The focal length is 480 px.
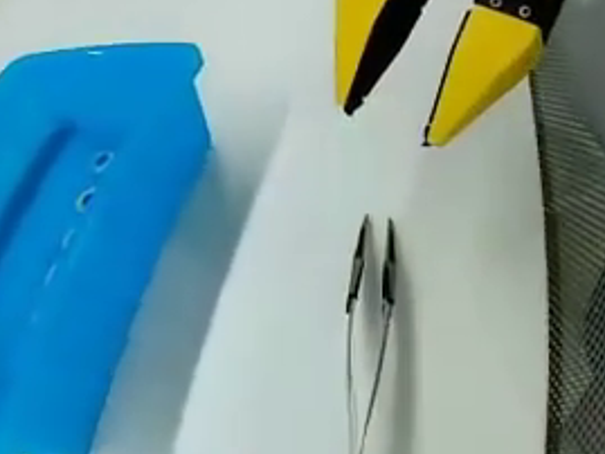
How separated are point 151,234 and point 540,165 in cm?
17.7

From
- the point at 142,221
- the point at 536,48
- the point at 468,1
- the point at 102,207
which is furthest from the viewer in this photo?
the point at 468,1

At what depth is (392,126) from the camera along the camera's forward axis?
0.217 meters

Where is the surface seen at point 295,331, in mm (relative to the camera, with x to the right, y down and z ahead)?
(-3, 37, 168)

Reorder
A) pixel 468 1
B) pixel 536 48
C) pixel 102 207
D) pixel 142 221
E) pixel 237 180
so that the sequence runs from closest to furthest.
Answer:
pixel 536 48, pixel 102 207, pixel 142 221, pixel 237 180, pixel 468 1

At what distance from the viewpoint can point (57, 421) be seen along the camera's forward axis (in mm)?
128

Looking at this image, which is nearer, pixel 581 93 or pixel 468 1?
pixel 581 93

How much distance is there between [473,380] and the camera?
0.149 metres

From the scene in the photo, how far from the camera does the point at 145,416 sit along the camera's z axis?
0.156 m

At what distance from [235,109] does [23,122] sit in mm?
116

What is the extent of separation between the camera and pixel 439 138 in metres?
0.139

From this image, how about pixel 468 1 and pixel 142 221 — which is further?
pixel 468 1

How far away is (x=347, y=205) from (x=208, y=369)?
86 millimetres

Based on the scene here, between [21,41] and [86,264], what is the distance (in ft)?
1.013

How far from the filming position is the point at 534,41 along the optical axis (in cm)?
11.5

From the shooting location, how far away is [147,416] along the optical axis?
15.6cm

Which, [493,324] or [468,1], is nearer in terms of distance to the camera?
[493,324]

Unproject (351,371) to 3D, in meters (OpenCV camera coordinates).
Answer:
(0.017, 0.050, 0.157)

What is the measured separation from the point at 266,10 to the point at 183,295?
202 millimetres

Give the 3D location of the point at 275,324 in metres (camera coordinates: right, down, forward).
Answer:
(-0.010, 0.035, 0.170)

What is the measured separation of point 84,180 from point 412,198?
15.7cm

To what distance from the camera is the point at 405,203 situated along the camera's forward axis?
19.2cm

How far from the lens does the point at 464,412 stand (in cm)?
14.4
